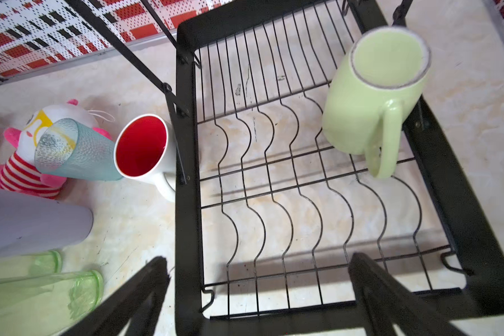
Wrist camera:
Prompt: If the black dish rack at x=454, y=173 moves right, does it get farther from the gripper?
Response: yes

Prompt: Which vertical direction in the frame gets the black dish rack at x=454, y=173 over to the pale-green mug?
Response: up

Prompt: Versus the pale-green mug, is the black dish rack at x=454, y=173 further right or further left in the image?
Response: right

